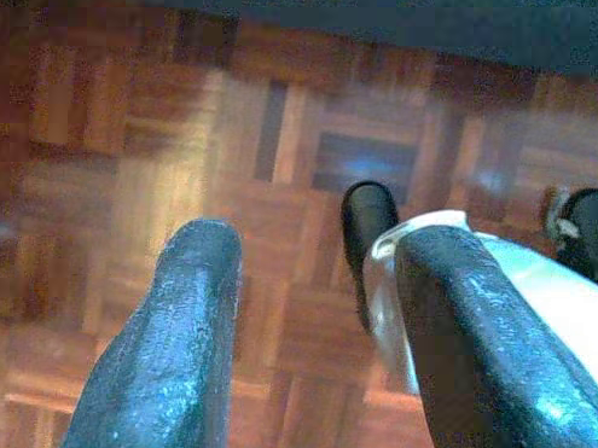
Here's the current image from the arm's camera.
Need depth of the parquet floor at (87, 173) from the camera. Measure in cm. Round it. Roughly 67 cm
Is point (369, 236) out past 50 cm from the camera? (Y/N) Y
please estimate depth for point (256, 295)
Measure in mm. Roughly 685 mm
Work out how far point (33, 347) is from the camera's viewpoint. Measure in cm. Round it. Roughly 71 cm
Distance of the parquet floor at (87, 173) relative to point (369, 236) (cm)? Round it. Roughly 39 cm
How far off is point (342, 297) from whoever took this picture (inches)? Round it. Roughly 27 in
